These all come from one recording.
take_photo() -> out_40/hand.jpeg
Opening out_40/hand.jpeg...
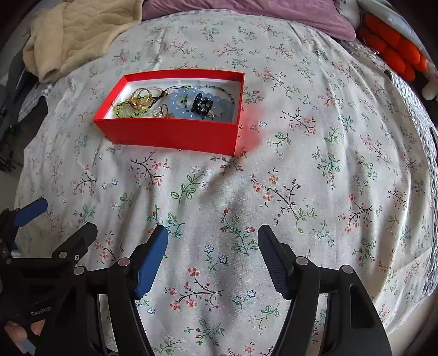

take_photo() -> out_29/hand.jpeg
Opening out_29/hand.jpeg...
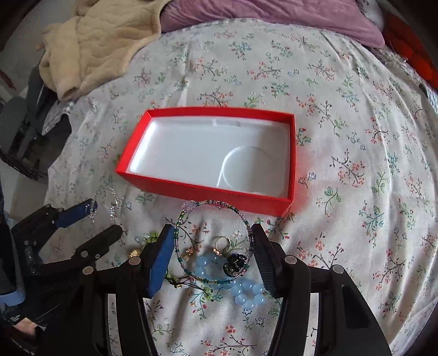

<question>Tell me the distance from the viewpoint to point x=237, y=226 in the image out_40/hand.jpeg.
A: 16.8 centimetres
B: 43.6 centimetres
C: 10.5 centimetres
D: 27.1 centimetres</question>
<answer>A</answer>
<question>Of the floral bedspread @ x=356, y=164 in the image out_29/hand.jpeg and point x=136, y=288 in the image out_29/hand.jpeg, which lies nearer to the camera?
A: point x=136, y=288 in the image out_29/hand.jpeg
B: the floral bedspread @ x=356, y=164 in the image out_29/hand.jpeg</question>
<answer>A</answer>
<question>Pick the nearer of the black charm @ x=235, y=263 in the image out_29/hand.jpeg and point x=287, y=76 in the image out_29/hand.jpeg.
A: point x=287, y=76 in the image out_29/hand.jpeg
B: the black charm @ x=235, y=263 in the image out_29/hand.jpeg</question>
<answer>B</answer>
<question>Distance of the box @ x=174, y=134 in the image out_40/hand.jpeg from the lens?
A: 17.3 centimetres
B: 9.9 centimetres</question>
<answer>A</answer>
